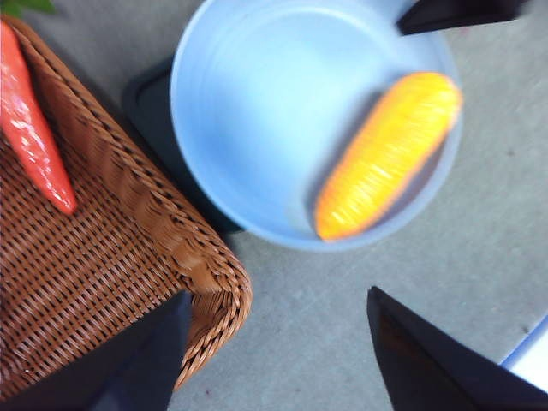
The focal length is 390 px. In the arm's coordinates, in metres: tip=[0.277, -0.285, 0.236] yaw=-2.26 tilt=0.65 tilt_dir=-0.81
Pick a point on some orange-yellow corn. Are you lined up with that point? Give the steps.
Orange-yellow corn: pixel (385, 153)
Spot straight below the gripper: (260, 311)
Offset right in the image ≈ 0.085 m
Offset up in the image ≈ 0.106 m
Image right, in the arm's axes = (cos(yaw), sin(yaw)) = (cos(-2.26), sin(-2.26)) = (-0.636, -0.772)
Image up, in the arm's axes = (-sin(yaw), cos(yaw)) = (0.772, -0.636)
Move = offset right × image right + offset up × image up = 0.085 × (-0.636, -0.772) + 0.106 × (0.772, -0.636) = (0.028, -0.133) m
New position = tip + move = (0.277, -0.285) + (0.028, -0.133) = (0.305, -0.418) m
Length of the move = √(0.028² + (-0.133)²) = 0.136 m
Lined up (within 0.02 m)? 0.136 ≥ 0.02, so no
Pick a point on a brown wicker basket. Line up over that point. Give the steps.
Brown wicker basket: pixel (104, 257)
Spot straight below the gripper: (260, 311)
Offset right in the image ≈ -0.126 m
Offset up in the image ≈ 0.043 m
Image right, in the arm's axes = (cos(yaw), sin(yaw)) = (cos(-2.26), sin(-2.26)) = (-0.636, -0.772)
Image up, in the arm's axes = (-sin(yaw), cos(yaw)) = (0.772, -0.636)
Move = offset right × image right + offset up × image up = -0.126 × (-0.636, -0.772) + 0.043 × (0.772, -0.636) = (0.113, 0.070) m
New position = tip + move = (0.277, -0.285) + (0.113, 0.070) = (0.390, -0.215) m
Length of the move = √(0.113² + 0.070²) = 0.133 m
Lined up to begin with (within 0.02 m)? 0.133 ≥ 0.02, so no
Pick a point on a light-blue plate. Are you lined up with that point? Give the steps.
Light-blue plate: pixel (256, 110)
Spot straight below the gripper: (260, 311)
Offset right in the image ≈ -0.006 m
Offset up in the image ≈ 0.154 m
Image right, in the arm's axes = (cos(yaw), sin(yaw)) = (cos(-2.26), sin(-2.26)) = (-0.636, -0.772)
Image up, in the arm's axes = (-sin(yaw), cos(yaw)) = (0.772, -0.636)
Move = offset right × image right + offset up × image up = -0.006 × (-0.636, -0.772) + 0.154 × (0.772, -0.636) = (0.123, -0.093) m
New position = tip + move = (0.277, -0.285) + (0.123, -0.093) = (0.400, -0.378) m
Length of the move = √(0.123² + (-0.093)²) = 0.154 m
Lined up (within 0.02 m)? 0.154 ≥ 0.02, so no
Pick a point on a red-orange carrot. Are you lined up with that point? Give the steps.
Red-orange carrot: pixel (35, 128)
Spot straight below the gripper: (260, 311)
Offset right in the image ≈ -0.169 m
Offset up in the image ≈ 0.131 m
Image right, in the arm's axes = (cos(yaw), sin(yaw)) = (cos(-2.26), sin(-2.26)) = (-0.636, -0.772)
Image up, in the arm's axes = (-sin(yaw), cos(yaw)) = (0.772, -0.636)
Move = offset right × image right + offset up × image up = -0.169 × (-0.636, -0.772) + 0.131 × (0.772, -0.636) = (0.209, 0.047) m
New position = tip + move = (0.277, -0.285) + (0.209, 0.047) = (0.486, -0.238) m
Length of the move = √(0.209² + 0.047²) = 0.214 m
Lined up (within 0.02 m)? 0.214 ≥ 0.02, so no
